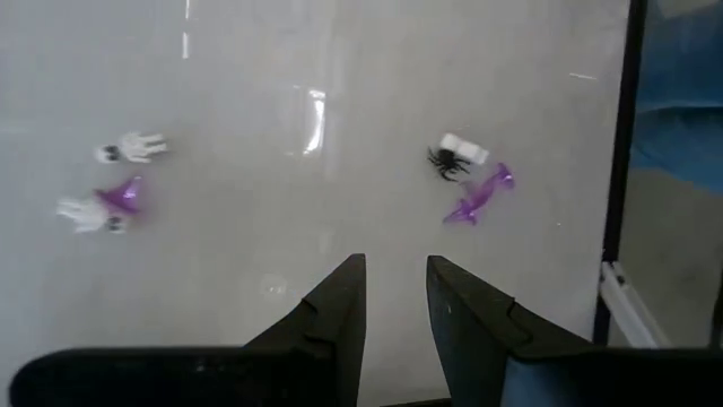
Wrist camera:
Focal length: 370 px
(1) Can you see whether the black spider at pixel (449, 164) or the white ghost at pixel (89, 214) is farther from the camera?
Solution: the black spider
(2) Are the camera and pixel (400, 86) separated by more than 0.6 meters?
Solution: no
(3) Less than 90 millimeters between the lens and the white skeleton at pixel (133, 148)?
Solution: no
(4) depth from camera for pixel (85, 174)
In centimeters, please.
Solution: 21.1 centimeters
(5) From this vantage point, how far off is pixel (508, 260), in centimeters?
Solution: 30.1 centimeters
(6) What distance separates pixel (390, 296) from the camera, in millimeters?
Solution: 274 millimeters
